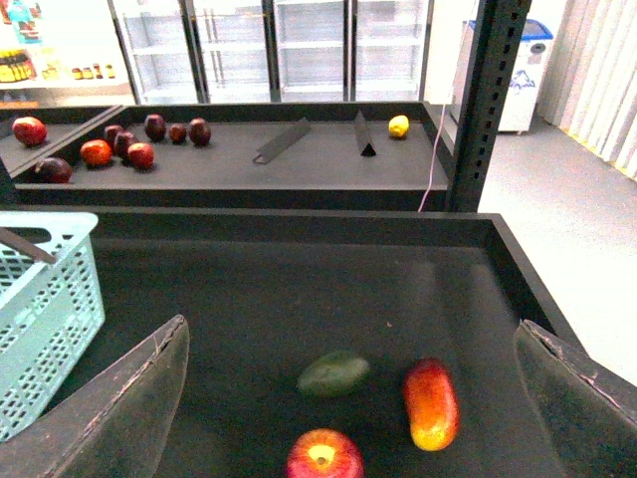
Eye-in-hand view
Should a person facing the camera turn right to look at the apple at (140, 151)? Yes.
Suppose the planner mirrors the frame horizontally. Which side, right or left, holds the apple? Right.
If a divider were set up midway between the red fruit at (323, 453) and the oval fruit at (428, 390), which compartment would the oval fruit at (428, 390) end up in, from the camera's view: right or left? Right.
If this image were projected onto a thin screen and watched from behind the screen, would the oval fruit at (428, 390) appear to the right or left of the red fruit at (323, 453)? Left.
